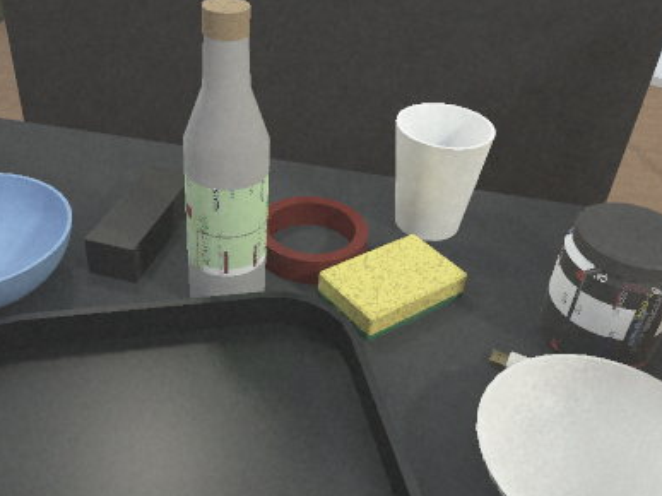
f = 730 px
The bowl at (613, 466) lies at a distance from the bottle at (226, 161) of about 32 cm.
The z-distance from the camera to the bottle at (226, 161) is 48 cm.
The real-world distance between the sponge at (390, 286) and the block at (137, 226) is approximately 21 cm.
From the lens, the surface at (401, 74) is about 92 cm away.
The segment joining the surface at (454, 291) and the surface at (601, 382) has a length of 14 cm.
